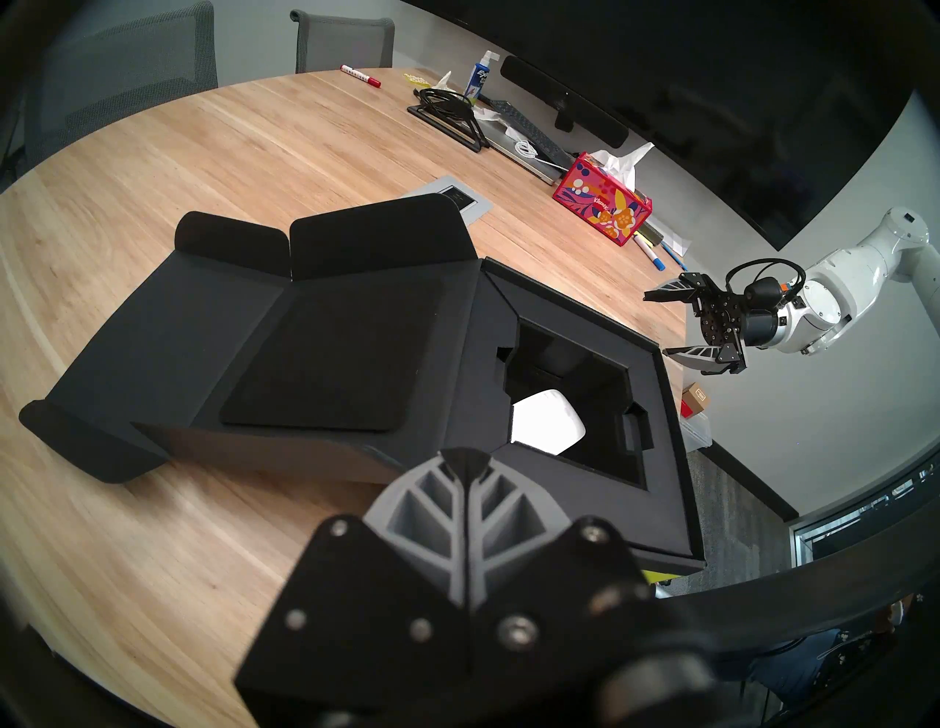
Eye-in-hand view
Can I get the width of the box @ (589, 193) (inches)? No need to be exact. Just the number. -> 5
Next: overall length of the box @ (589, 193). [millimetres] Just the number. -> 223
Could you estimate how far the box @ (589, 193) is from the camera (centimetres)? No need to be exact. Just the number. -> 86
